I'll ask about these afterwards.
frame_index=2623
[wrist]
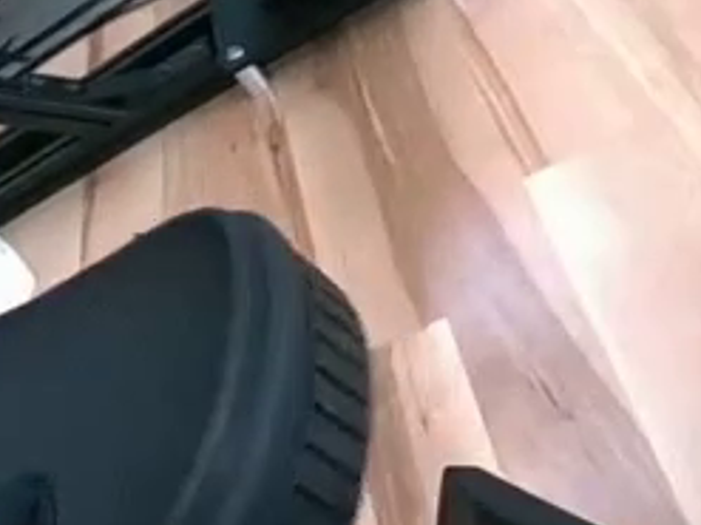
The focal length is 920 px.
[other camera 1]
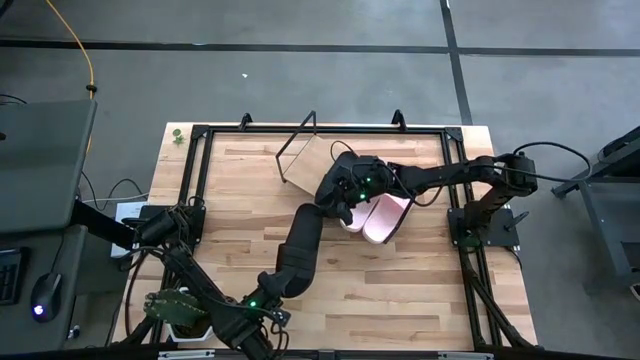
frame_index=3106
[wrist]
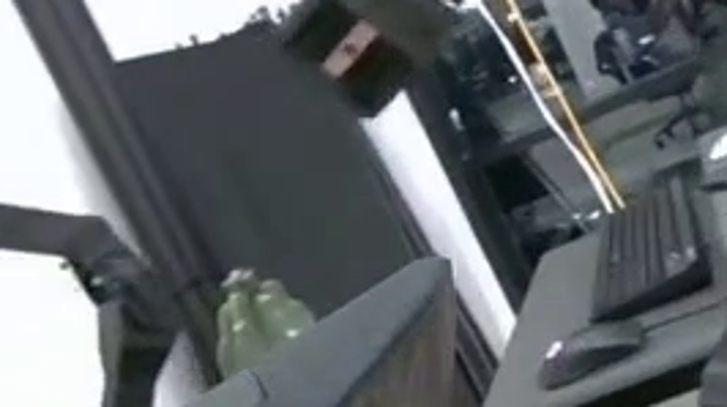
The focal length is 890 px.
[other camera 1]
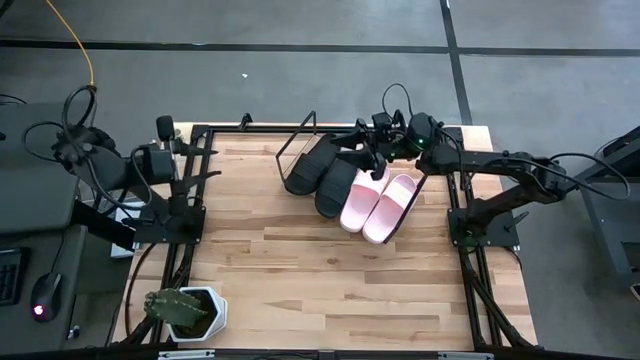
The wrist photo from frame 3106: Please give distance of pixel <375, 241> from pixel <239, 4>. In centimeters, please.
109.4 centimeters

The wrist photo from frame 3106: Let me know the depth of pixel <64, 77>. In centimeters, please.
67.7 centimeters

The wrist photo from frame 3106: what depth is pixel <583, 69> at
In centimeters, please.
385.2 centimeters

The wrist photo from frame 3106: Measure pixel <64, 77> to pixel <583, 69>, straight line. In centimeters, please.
342.6 centimeters

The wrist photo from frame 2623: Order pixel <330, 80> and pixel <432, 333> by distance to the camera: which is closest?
pixel <432, 333>

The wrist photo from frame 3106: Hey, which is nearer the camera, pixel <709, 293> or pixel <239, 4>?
pixel <709, 293>

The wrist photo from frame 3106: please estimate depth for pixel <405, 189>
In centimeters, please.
393.6 centimeters

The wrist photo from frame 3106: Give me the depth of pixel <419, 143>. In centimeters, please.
409.0 centimeters

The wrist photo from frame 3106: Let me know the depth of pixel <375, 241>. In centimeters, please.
373.7 centimeters

